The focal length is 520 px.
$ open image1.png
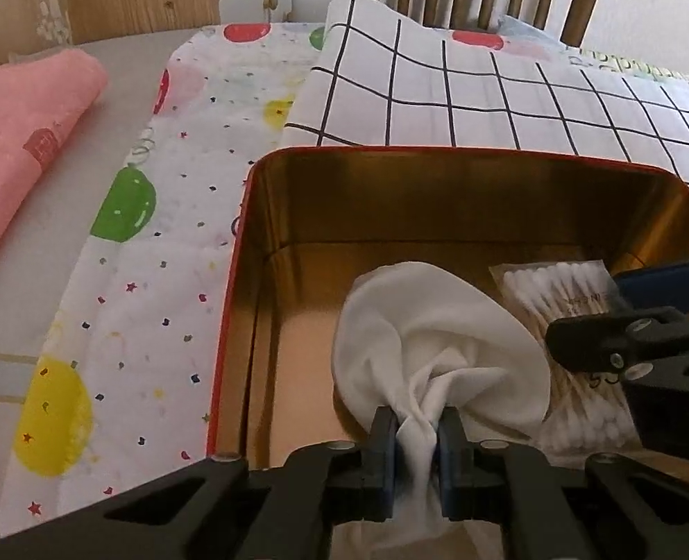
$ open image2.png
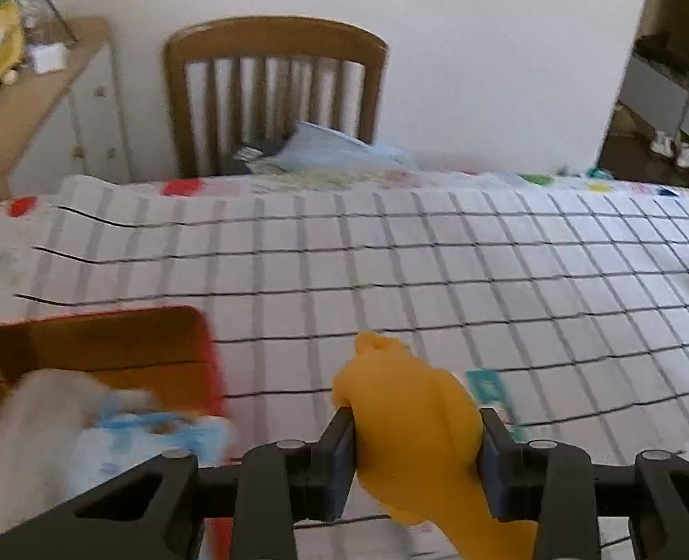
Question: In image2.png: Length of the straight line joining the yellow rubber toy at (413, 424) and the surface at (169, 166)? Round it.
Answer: 1.19 m

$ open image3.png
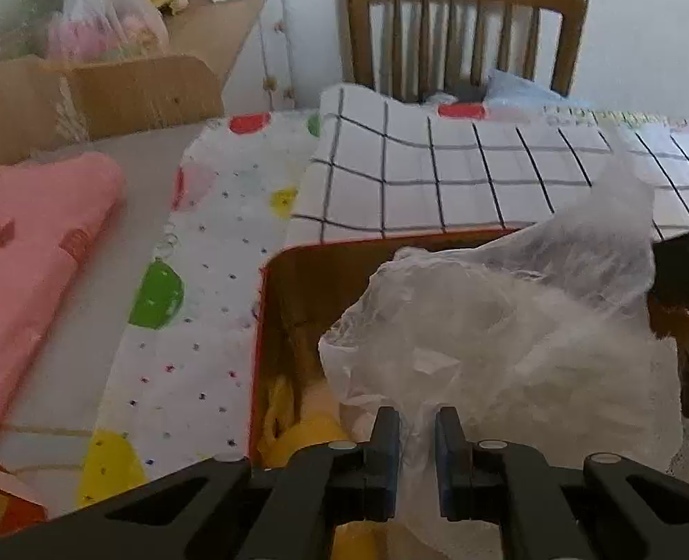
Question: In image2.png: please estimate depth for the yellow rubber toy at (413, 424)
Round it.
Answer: 0.13 m

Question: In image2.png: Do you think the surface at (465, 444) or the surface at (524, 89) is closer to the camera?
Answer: The surface at (465, 444)

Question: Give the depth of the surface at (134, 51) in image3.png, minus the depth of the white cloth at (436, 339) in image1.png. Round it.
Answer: 0.33 m

